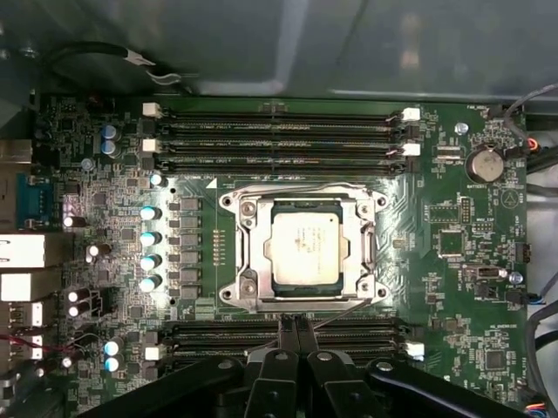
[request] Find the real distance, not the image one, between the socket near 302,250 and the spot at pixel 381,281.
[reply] Approx. 55 millimetres
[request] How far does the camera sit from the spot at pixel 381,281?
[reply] Approx. 215 millimetres
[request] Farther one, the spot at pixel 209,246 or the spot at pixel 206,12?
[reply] The spot at pixel 209,246
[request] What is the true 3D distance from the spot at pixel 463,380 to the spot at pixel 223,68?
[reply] Approx. 238 millimetres
